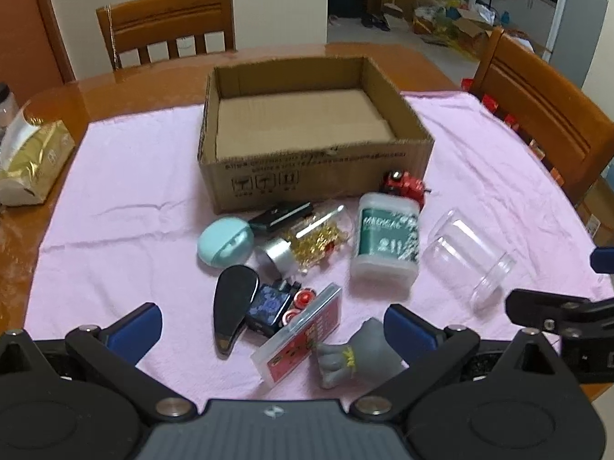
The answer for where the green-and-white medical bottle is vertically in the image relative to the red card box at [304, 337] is up.
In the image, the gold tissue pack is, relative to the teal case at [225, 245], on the left.
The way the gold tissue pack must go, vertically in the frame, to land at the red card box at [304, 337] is down.
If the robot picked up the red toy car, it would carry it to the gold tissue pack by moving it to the left in the frame.
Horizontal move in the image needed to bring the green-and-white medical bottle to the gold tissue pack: left.
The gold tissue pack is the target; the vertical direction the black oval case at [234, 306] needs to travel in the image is up.
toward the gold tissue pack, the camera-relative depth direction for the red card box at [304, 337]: farther
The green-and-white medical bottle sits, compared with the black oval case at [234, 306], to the right in the photo.
